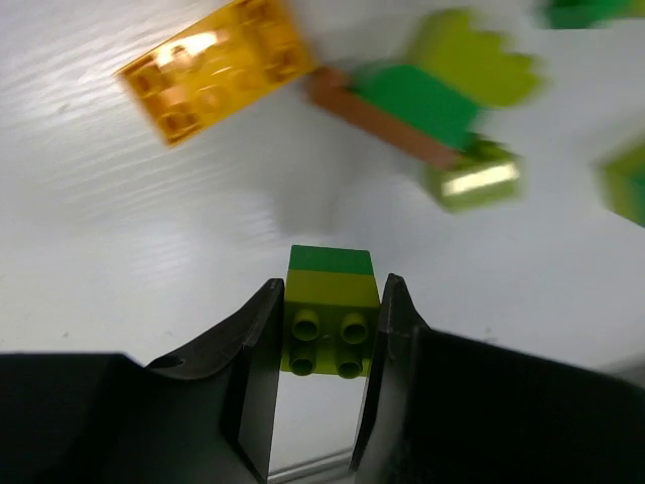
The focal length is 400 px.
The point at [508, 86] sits 15 centimeters from the camera.
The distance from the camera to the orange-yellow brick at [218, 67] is 14 centimeters.
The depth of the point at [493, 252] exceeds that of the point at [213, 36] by 8 centimeters.
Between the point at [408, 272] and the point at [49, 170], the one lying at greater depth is the point at [408, 272].
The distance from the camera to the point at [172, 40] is 14 centimeters.
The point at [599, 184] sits 21 centimeters from the camera.
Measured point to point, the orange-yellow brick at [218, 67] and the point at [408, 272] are 14 centimeters apart.
